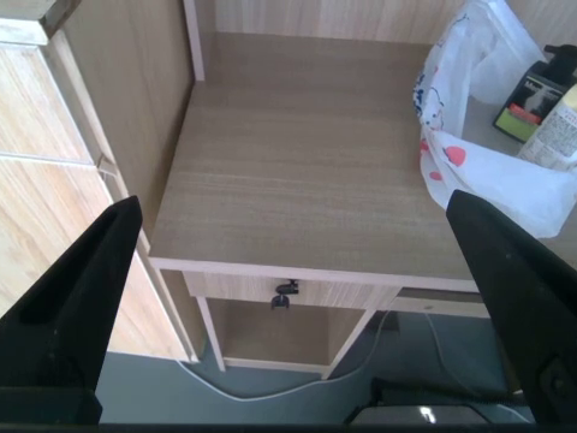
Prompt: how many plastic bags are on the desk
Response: One

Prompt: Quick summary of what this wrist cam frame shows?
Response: A wooden desk seen from above between two black gripper fingers, with a white plastic bag and a couple of bottles on the right and a light wood cabinet on the left.

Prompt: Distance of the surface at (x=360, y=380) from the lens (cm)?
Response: ~106.6 cm

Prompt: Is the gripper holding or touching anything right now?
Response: No, the fingers are open with nothing between them.

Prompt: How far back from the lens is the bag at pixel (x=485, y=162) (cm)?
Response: ~46.5 cm

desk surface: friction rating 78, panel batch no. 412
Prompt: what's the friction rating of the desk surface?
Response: 78

